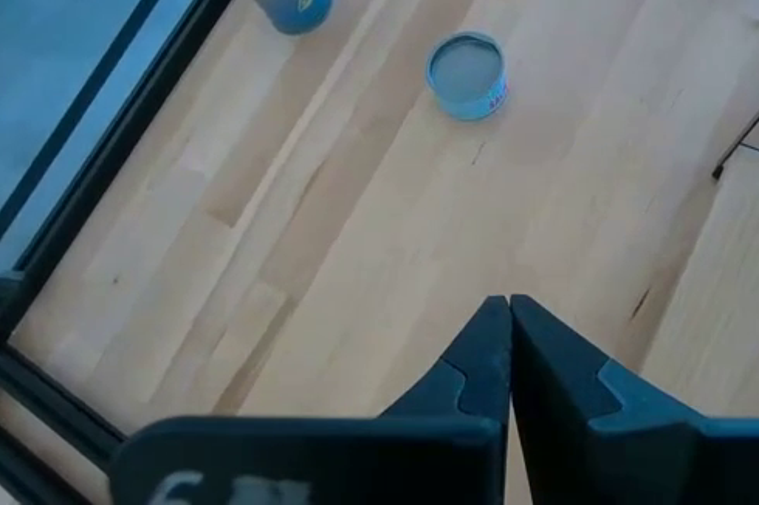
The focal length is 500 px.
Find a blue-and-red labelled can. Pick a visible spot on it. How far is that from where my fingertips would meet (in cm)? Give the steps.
Where the fingertips would meet: at (502, 318), depth ≈ 11.0 cm
Blue-and-red labelled can: at (463, 76), depth ≈ 41.2 cm
Ahead = object depth - fingertip depth = 41.2 - 11.0 = 30.2 cm
Right of the fingertips ≈ -0.4 cm
Down from the fingertips ≈ -14.6 cm
Distance = √(ahead² + right² + down²) = √(30.2² + (-0.4)² + (-14.6)²) = 33.5 cm
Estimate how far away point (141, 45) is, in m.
1.627
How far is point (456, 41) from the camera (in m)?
0.418
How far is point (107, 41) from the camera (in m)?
1.710
